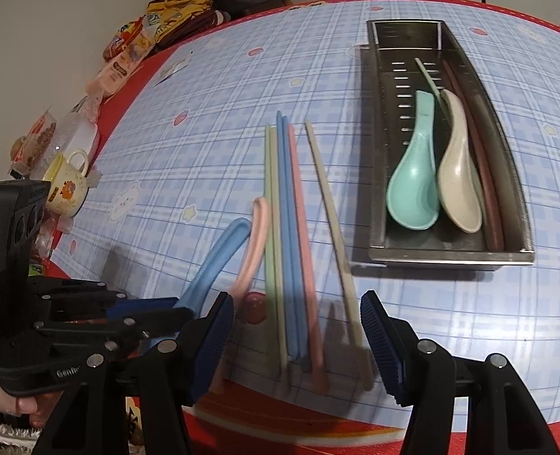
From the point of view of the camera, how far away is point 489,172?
140mm

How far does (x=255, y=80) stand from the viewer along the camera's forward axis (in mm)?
306

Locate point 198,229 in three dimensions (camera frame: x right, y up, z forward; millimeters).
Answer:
(-74, -2, 231)

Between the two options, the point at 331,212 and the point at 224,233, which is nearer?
the point at 331,212

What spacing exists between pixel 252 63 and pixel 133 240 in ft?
0.954

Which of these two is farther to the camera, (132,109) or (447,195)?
(132,109)

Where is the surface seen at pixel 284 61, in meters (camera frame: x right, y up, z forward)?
(0.003, 0.226, 0.304)

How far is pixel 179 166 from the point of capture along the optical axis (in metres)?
0.283

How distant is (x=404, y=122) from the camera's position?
0.196 metres

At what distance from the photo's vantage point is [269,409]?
0.146 meters

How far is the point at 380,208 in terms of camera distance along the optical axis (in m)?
0.133

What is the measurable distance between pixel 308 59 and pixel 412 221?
0.857 feet

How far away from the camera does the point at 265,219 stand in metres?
0.204

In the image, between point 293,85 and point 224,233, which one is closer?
point 224,233

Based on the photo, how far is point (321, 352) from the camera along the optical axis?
0.489ft

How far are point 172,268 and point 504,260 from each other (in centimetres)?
24.9

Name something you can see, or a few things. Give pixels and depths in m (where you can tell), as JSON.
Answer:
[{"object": "steel tray", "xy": [445, 255], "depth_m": 0.111}, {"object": "blue spoon", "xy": [216, 264], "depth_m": 0.204}, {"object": "beige spoon", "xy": [459, 183], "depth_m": 0.146}, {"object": "teal spoon", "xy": [414, 183], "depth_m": 0.162}, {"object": "yellow mug", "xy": [68, 187]}]

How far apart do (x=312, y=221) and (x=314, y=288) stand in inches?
2.00
